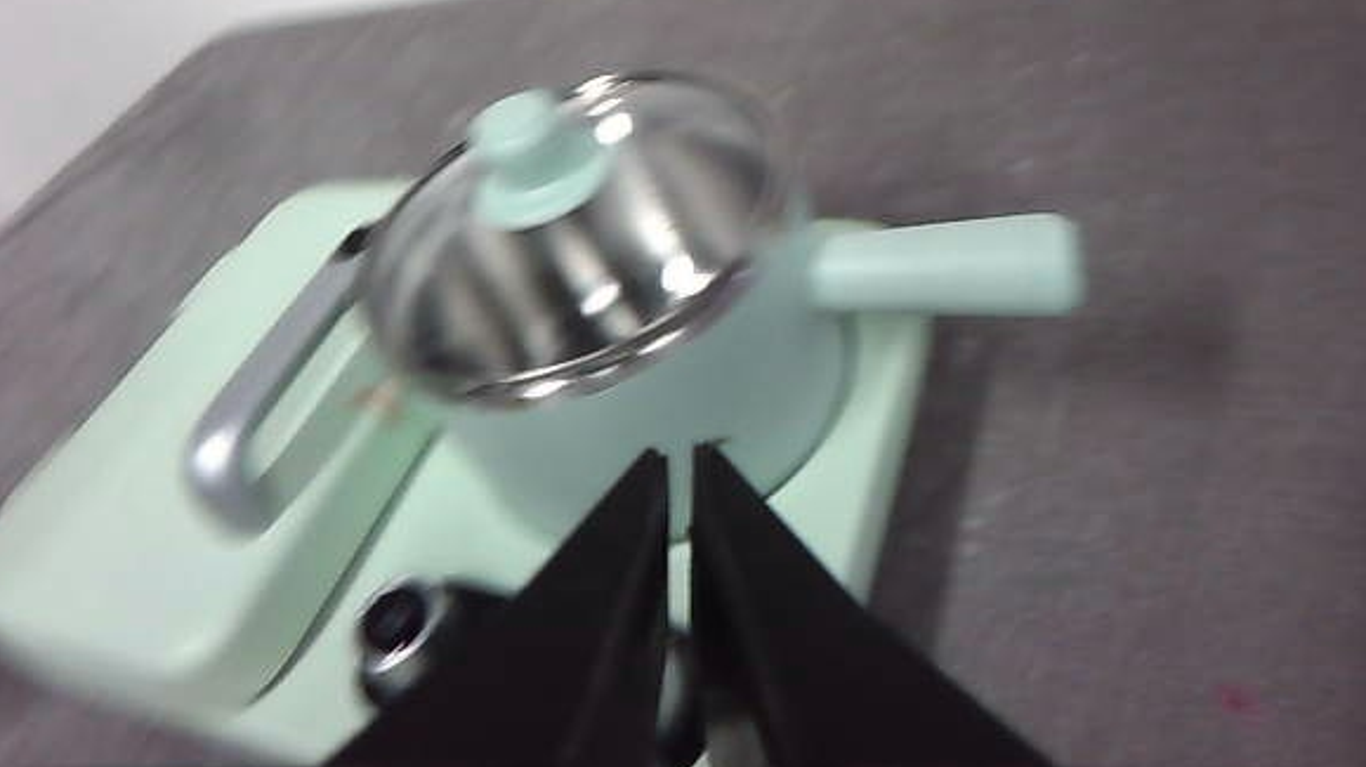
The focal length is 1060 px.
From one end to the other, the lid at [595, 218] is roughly 14.9cm.
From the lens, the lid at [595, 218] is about 34.8cm away.
